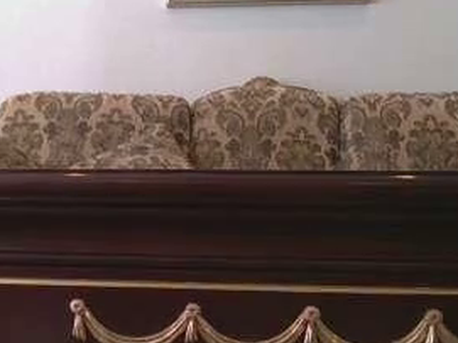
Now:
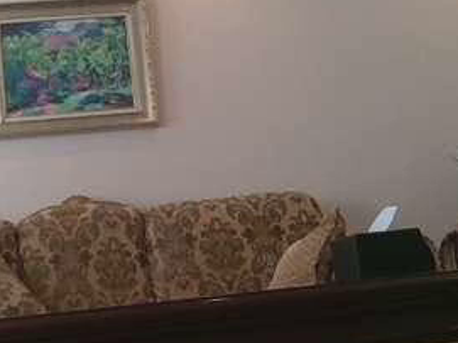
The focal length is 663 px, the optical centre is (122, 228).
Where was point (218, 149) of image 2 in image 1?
[441, 35]
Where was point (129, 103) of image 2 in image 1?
out of view
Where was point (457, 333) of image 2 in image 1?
out of view
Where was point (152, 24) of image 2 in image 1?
out of view
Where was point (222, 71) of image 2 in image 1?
out of view
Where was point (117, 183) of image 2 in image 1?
[311, 67]
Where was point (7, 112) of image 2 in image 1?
out of view
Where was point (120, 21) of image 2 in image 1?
out of view
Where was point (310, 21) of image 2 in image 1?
out of view
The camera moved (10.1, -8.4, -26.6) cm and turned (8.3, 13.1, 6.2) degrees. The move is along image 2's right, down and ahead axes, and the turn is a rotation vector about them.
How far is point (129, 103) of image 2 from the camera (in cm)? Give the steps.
In image 1: out of view, so can't triangulate
Depth by eye ~ 303.2 cm
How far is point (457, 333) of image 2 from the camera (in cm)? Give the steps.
In image 1: out of view, so can't triangulate
Depth by eye ~ 92.0 cm
